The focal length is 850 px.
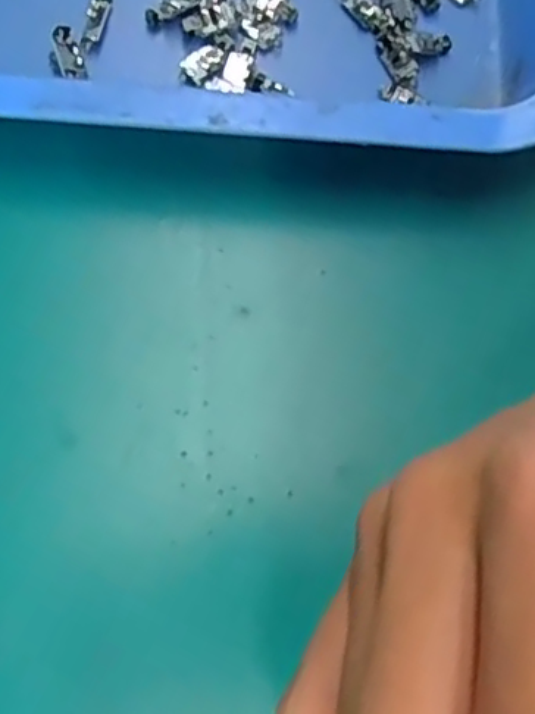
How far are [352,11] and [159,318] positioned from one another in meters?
0.15

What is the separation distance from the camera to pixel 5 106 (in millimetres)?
287

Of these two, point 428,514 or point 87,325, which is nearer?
point 428,514

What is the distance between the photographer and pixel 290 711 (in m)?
0.17

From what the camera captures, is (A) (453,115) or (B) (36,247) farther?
(B) (36,247)

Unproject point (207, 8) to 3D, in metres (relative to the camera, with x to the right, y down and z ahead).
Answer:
(-0.024, -0.142, 0.335)

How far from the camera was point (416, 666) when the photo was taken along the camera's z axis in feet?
0.43

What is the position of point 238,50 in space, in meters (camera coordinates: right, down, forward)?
(-0.012, -0.124, 0.335)

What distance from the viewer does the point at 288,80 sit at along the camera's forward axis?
0.34m

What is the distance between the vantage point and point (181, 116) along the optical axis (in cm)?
29.0

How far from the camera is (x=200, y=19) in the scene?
1.095 feet

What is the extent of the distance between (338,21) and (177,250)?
11.7 cm

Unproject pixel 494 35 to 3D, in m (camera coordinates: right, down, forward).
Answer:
(0.094, -0.134, 0.349)

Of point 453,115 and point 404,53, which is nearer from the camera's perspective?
point 453,115

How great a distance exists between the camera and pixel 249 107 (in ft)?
0.96

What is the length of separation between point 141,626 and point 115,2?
0.812 ft

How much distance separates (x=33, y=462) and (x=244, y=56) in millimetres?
182

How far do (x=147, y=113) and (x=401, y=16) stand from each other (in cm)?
12.6

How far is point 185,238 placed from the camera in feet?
1.11

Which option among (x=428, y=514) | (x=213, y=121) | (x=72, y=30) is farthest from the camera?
(x=72, y=30)

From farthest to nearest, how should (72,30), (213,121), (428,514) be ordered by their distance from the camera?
(72,30) → (213,121) → (428,514)

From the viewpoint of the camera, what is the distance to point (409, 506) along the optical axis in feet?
0.47

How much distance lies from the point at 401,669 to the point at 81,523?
217 mm
